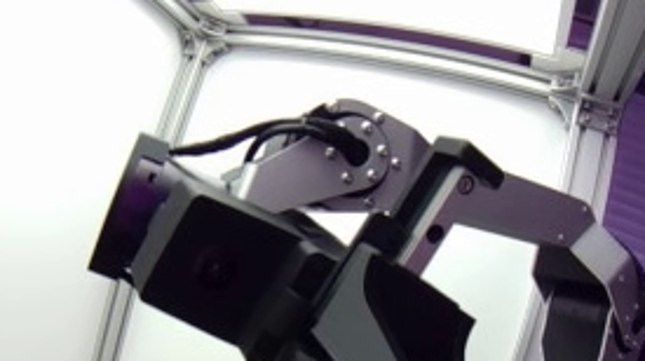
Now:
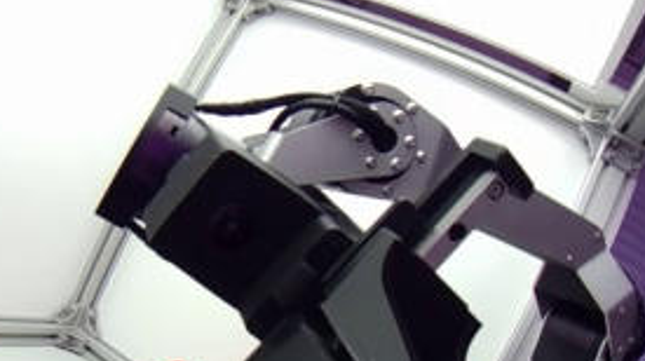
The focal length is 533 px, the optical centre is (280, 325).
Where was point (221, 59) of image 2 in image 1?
[191, 105]
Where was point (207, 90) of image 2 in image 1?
[181, 135]
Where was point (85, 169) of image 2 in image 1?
[75, 231]
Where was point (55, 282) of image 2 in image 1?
[72, 351]
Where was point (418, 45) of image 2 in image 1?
[377, 53]
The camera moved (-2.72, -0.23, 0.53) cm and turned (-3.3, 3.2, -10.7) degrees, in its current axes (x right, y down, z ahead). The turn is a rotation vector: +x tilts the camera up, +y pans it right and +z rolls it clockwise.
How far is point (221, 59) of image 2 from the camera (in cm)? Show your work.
Match in image 1: (191, 105)
Lens distortion: too large to triangulate
Depth by eye ≈ 91.8 cm
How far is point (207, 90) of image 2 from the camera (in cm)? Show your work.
Match in image 1: (181, 135)
Lens distortion: too large to triangulate
Depth by eye ≈ 93.2 cm
